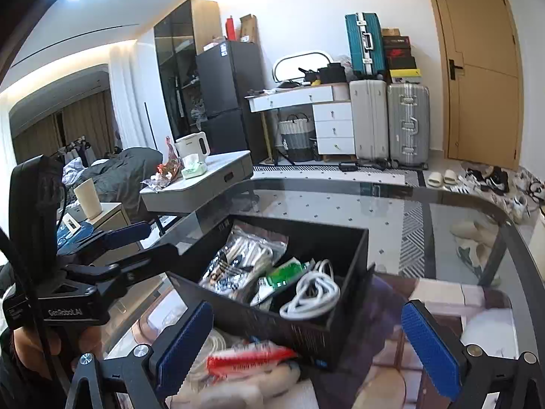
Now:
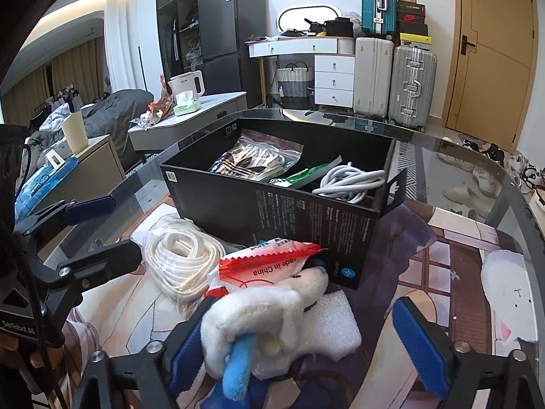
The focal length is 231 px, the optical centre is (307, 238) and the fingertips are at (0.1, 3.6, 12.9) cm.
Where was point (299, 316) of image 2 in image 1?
[258, 404]
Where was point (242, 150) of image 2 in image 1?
[234, 245]
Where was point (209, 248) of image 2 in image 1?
[213, 339]
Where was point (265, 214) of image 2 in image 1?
[249, 321]
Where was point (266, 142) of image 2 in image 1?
[255, 234]
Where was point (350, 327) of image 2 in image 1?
out of view
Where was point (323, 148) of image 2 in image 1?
[305, 240]
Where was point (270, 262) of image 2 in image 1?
[247, 362]
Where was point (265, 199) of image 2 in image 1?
[246, 314]
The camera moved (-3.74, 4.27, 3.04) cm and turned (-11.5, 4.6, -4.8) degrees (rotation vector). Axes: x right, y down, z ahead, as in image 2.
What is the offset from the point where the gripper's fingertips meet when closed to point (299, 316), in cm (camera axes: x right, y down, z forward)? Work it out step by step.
In image 1: (258, 404)
Lens distortion: too large to triangulate
Depth by eye ≈ 10.8 cm
Right of the camera ≈ -0.4 cm
Down from the camera ≈ 3.8 cm
Offset = (right, down, depth) - fingertips = (-0.4, 3.8, 10.8) - (0.1, 3.6, 12.9) = (-0.5, 0.2, -2.1) cm
If I closed now, would that point be between the fingertips? yes
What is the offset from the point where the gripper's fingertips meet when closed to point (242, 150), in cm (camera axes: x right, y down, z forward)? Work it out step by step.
In image 1: (234, 245)
Lens distortion: too large to triangulate
Depth by eye ≈ 22.2 cm
Right of the camera ≈ -6.8 cm
Down from the camera ≈ -9.2 cm
Offset = (right, down, depth) - fingertips = (-6.8, -9.2, 22.2) - (0.1, 3.6, 12.9) = (-6.9, -12.8, 9.3) cm
If I closed now, would that point be between the fingertips? no
